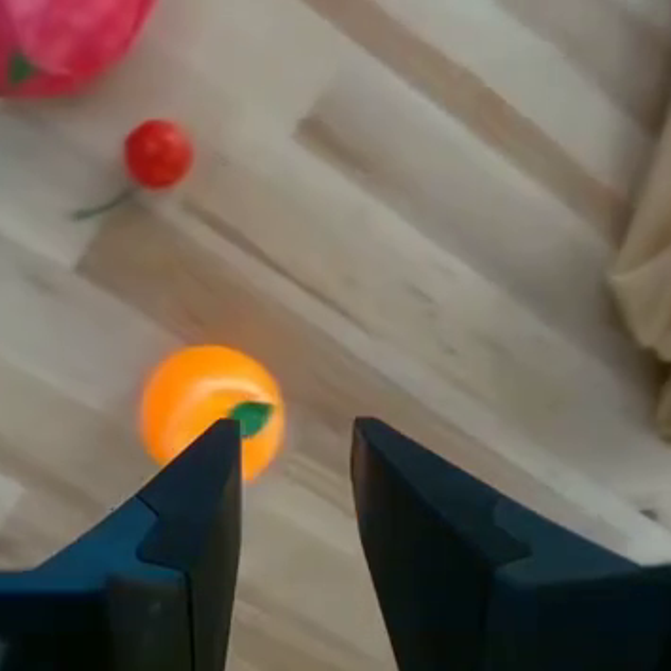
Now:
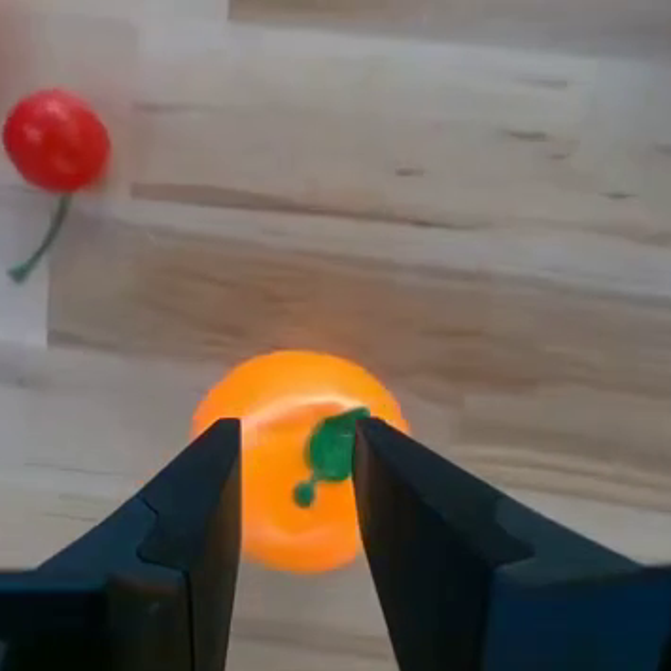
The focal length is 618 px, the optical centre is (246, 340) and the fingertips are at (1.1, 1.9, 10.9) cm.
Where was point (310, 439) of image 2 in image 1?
[233, 409]
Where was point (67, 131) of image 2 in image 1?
[171, 154]
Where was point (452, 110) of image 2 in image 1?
[389, 259]
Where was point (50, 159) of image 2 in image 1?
[152, 166]
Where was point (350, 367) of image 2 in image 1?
[265, 375]
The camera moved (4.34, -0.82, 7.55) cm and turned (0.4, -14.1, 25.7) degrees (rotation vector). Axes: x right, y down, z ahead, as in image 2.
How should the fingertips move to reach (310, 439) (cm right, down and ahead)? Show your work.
Match in image 1: (233, 409)
Lens distortion: small
Corrected for the turn = (233, 409) rotated by (-0.4, 14.1, -25.7) degrees = (416, 380)
Parallax in x = 416 − 310 = 106 px
Pixels from centre = 416 − 246 = 170 px
Depth = (focal length × move right − pixels from centre × move ahead) ÷ parallax = (618 × 4.34 − 170 × 7.55) ÷ 106 = (2682.12 − 1283.5) ÷ 106 = 1398.62 ÷ 106 = 13.2 cm
Right of the camera = (x − centre x) × depth ÷ focal length = (310 − 246) × 13.2 ÷ 618 = 1.4 cm
Down from the camera = (y − centre y) × depth ÷ focal length = (439 − 340) × 13.2 ÷ 618 = 2.1 cm
From the fingertips = (right, down, depth) − fingertips = (1.4, 2.1, 13.2) − (1.1, 1.9, 10.9) = (0.3, 0.2, 2.3) cm
Would closing now pinch that exact spot? no
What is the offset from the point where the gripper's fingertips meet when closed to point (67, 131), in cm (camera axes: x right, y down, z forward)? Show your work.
Match in image 1: (171, 154)
Lens distortion: small
Corrected for the turn = (171, 154) rotated by (-0.4, 14.1, -25.7) degrees = (247, 178)
Parallax in x = 247 − 67 = 180 px
Pixels from centre = 247 − 246 = 1 px
Depth = (focal length × move right − pixels from centre × move ahead) ÷ parallax = (618 × 4.34 − 1 × 7.55) ÷ 180 = (2682.12 − 7.55) ÷ 180 = 2674.57 ÷ 180 = 14.9 cm
Right of the camera = (x − centre x) × depth ÷ focal length = (67 − 246) × 14.9 ÷ 618 = -4.3 cm
Down from the camera = (y − centre y) × depth ÷ focal length = (131 − 340) × 14.9 ÷ 618 = -5.0 cm
From the fingertips = (right, down, depth) − fingertips = (-4.3, -5.0, 14.9) − (1.1, 1.9, 10.9) = (-5.4, -6.9, 4.0) cm
Would closing now pinch that exact spot? no
